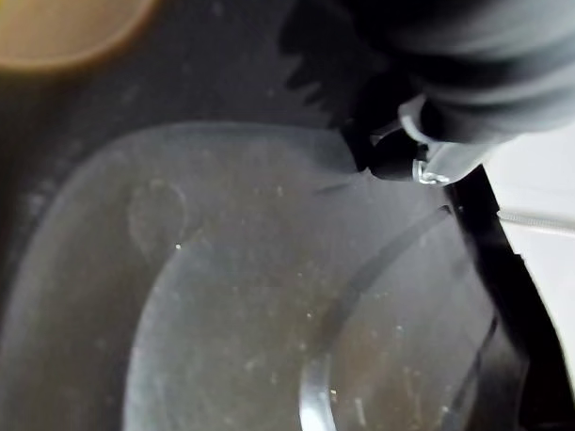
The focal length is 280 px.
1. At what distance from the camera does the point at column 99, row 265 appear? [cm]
About 6.2 cm from the camera.
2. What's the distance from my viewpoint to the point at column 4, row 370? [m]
About 0.049 m from the camera.
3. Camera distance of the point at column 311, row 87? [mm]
88 mm, roughly.
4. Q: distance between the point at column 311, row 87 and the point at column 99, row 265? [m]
Approximately 0.074 m.
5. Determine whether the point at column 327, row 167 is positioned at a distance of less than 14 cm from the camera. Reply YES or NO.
YES
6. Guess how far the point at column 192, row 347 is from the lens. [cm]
Depth: 6.7 cm.
